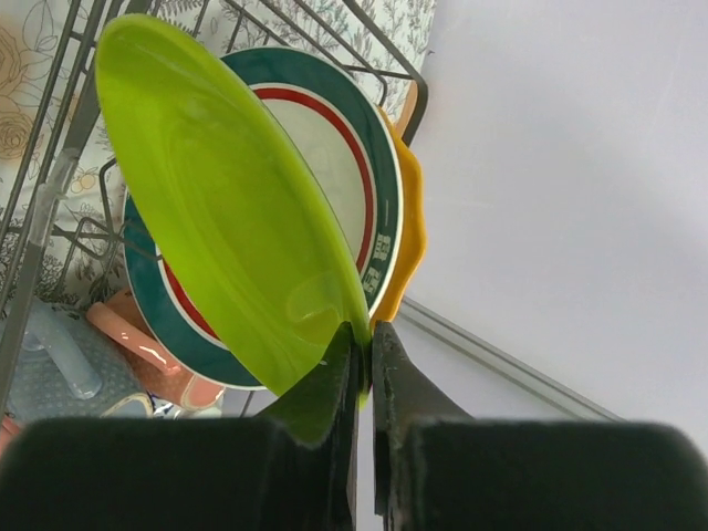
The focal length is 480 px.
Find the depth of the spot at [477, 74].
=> The spot at [477, 74] sits about 22.4 inches away.
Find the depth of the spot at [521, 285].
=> The spot at [521, 285] sits about 24.9 inches away.
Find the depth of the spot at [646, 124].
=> The spot at [646, 124] sits about 18.9 inches away.
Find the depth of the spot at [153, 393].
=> The spot at [153, 393] sits about 12.6 inches away.
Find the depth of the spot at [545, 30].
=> The spot at [545, 30] sits about 19.9 inches away.
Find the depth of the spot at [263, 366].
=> The spot at [263, 366] sits about 8.3 inches away.
